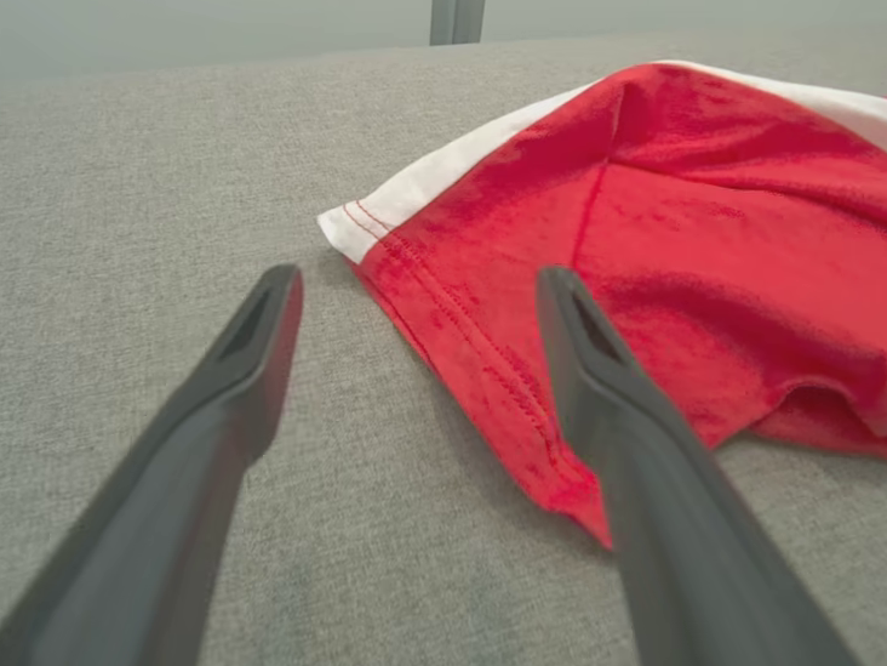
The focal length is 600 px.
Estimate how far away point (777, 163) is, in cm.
19.6
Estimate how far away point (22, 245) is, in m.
0.235
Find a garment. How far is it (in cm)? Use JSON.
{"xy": [783, 220], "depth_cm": 18.5}
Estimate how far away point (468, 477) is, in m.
0.170
